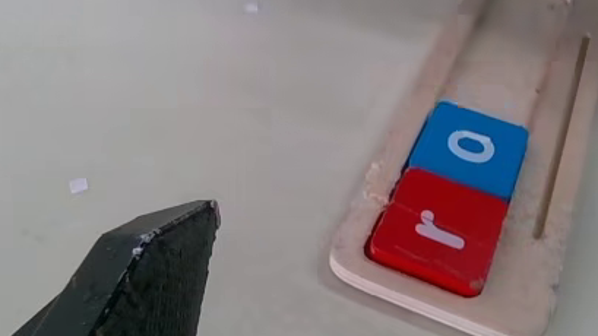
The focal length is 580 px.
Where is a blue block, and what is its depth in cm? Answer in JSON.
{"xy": [475, 149], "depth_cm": 17.5}
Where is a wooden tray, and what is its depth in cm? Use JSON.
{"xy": [518, 57], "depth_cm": 21.6}
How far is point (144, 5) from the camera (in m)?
0.218
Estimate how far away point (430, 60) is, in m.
0.208
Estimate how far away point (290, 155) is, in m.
0.180
